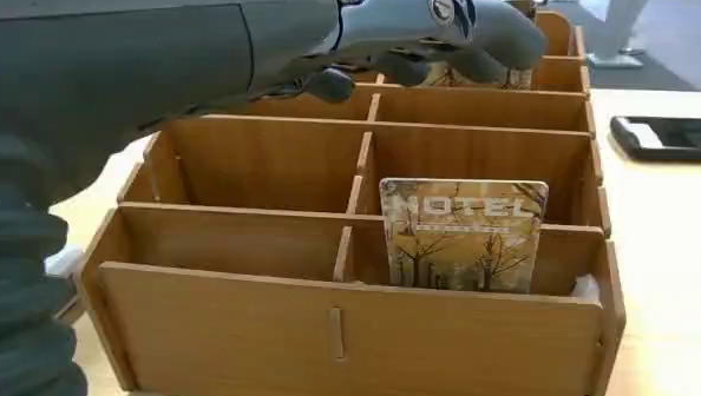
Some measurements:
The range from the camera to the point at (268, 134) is 244 millimeters.
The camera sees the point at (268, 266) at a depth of 220 millimeters.
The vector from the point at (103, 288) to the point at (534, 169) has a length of 185 millimeters.
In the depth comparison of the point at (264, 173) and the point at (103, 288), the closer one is the point at (103, 288).
